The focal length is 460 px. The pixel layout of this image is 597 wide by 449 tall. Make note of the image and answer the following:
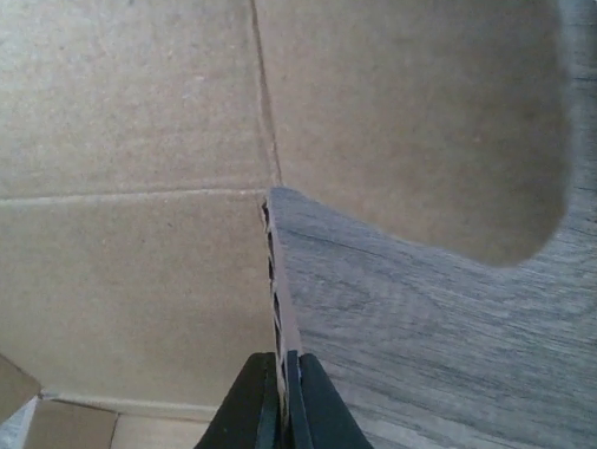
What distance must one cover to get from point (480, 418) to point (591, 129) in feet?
0.54

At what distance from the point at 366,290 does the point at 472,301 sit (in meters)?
0.05

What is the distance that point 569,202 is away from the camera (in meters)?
0.24

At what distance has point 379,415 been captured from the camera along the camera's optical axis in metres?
0.20

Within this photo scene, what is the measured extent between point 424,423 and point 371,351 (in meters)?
0.04

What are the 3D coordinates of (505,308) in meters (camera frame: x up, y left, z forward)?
(-0.039, -0.095, 0.217)

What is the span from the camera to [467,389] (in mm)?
204

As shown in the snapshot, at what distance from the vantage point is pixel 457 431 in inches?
7.76

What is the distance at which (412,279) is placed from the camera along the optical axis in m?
0.23

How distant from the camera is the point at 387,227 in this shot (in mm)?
241

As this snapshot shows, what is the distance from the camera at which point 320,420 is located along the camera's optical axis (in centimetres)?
6.7

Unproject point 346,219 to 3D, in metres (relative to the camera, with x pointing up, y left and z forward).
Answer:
(0.003, -0.025, 0.250)

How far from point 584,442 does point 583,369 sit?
29mm

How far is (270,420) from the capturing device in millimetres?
68

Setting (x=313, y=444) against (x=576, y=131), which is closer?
(x=313, y=444)

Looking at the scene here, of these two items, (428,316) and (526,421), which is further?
(428,316)

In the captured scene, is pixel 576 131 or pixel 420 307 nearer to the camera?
pixel 420 307

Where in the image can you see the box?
[76, 111]
